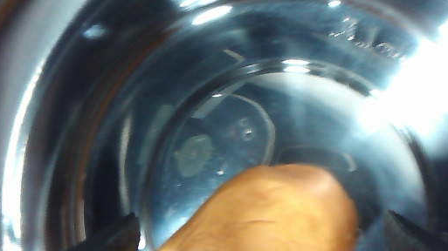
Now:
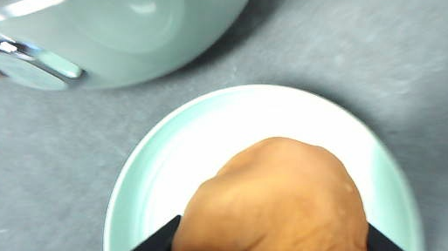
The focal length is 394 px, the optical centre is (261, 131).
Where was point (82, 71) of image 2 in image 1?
out of view
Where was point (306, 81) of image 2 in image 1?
out of view
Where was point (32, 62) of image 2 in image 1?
out of view
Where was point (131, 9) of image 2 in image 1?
out of view
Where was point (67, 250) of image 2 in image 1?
out of view
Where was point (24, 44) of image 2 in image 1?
out of view
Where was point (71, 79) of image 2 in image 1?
out of view
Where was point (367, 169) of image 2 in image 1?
out of view
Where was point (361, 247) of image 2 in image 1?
on the gripper
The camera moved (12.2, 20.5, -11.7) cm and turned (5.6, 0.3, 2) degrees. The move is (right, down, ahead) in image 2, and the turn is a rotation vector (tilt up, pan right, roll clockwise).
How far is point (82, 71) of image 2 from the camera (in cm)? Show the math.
In image 1: out of view, so can't triangulate
Depth ≈ 23.9 cm
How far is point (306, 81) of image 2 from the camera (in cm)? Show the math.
In image 1: out of view, so can't triangulate
Depth ≈ 29.0 cm
